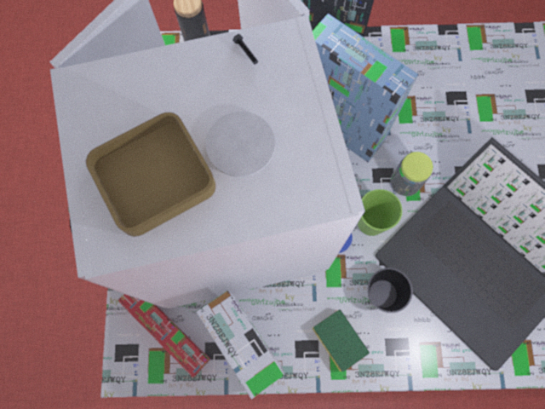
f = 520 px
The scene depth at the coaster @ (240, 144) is 65.3 centimeters.
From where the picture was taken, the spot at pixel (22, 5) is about 215.8 centimeters away.
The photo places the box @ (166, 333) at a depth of 102.7 centimeters.
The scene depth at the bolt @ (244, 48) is 68.3 centimeters.
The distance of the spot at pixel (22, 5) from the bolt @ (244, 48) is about 188.5 centimeters.
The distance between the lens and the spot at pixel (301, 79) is 68.1 centimeters.
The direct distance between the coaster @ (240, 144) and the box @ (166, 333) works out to 52.6 centimeters.
